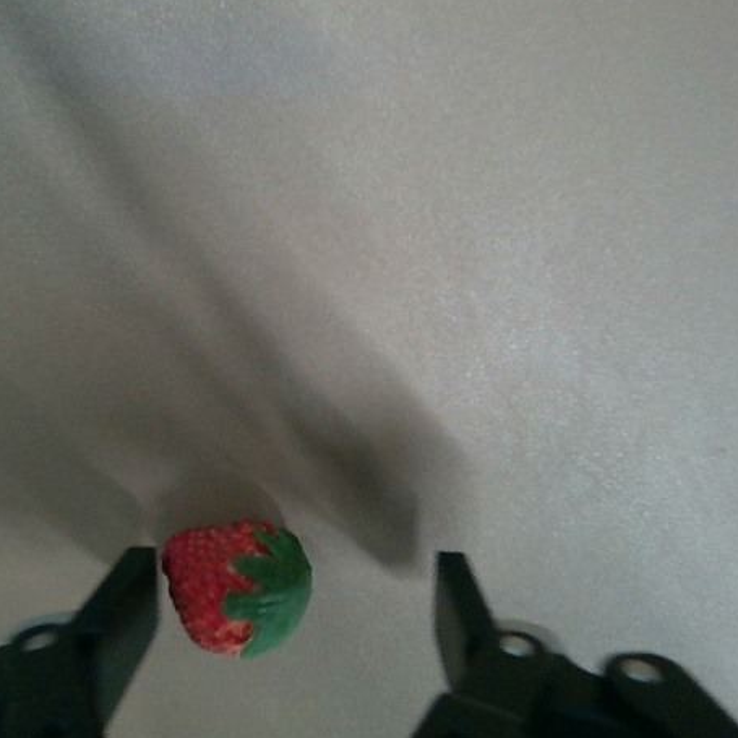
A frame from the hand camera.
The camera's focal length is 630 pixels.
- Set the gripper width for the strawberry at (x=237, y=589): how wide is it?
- 31 millimetres
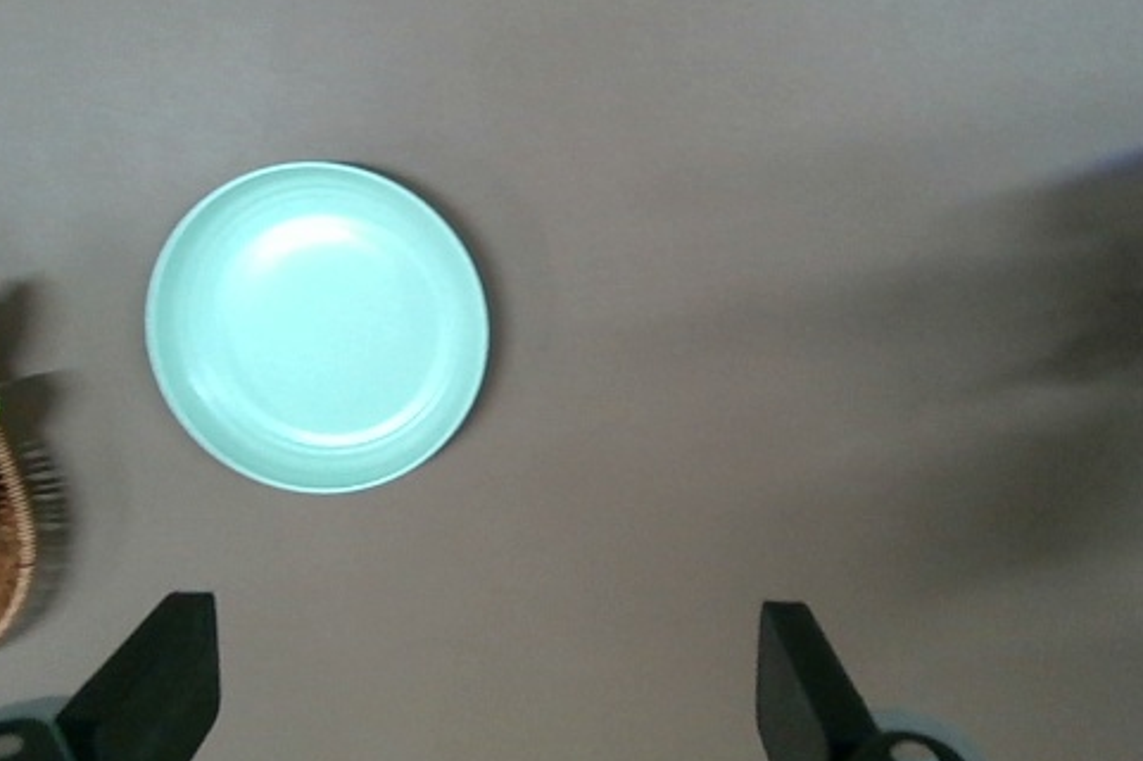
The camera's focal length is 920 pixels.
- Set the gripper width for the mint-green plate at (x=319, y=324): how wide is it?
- 200 millimetres
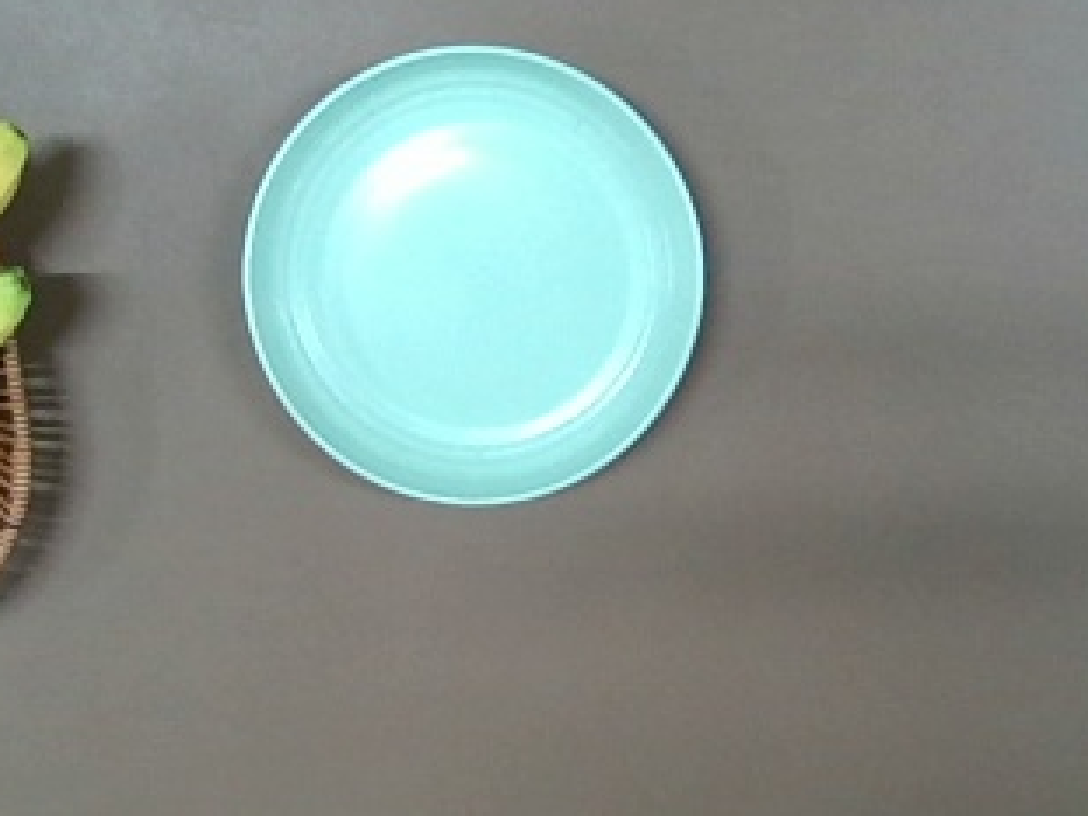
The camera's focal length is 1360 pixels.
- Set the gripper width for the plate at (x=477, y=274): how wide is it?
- 201 millimetres
